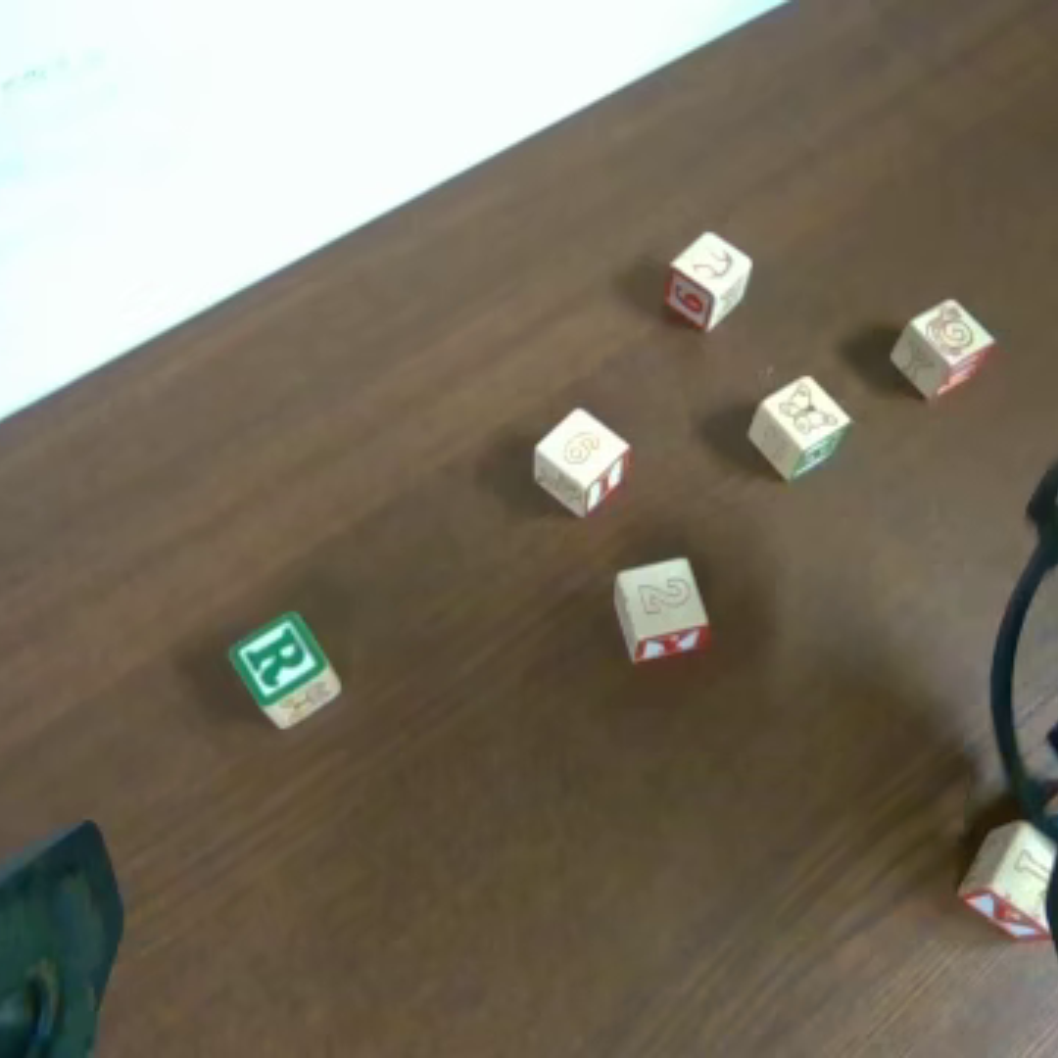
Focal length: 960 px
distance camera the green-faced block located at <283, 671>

37 cm

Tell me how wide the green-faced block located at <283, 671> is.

3 cm

